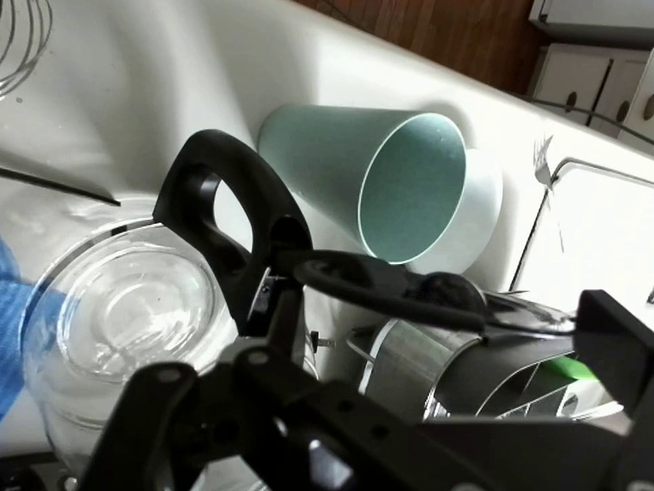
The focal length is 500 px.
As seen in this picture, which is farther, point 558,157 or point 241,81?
point 558,157

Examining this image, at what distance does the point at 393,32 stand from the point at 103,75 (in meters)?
1.440

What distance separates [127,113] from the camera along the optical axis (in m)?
0.297

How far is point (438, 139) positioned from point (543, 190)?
391mm

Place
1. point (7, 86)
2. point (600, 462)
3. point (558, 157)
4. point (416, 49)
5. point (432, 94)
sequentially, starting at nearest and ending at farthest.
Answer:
point (600, 462)
point (7, 86)
point (432, 94)
point (558, 157)
point (416, 49)

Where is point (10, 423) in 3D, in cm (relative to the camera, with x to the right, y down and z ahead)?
(-20.1, 11.3, 32.5)

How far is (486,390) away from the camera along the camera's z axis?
1.288ft

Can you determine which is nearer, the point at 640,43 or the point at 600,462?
the point at 600,462

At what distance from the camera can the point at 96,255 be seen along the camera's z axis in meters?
0.316

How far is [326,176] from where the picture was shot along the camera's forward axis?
0.931 ft

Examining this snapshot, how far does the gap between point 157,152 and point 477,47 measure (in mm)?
1741

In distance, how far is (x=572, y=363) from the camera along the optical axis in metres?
0.511

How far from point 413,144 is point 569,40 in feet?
6.560

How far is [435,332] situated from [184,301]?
216mm

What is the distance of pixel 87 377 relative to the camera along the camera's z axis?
13.38 inches

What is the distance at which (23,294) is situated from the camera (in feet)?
0.975

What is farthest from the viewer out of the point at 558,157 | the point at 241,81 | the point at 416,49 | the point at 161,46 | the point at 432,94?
the point at 416,49

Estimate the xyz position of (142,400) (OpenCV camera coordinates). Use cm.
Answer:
(-3.6, 3.1, 10.0)

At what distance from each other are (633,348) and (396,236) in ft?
0.637

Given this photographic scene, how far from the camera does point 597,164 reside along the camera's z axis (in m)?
0.696

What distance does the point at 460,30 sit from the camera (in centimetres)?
171.7

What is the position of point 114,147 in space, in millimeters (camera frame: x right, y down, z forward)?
(-125, -58, 300)

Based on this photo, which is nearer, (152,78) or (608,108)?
(152,78)
